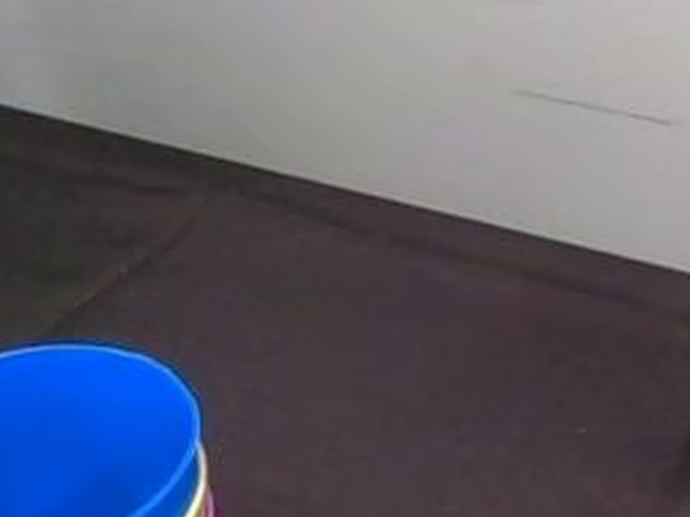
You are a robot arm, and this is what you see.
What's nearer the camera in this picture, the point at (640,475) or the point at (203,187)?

I'd say the point at (640,475).

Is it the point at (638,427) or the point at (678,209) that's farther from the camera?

I'd go with the point at (678,209).

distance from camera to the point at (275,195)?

Estimated at 51 cm.

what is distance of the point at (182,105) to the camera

It's roughly 91 cm from the lens.

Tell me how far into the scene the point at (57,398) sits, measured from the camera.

Somewhere near 24 cm.

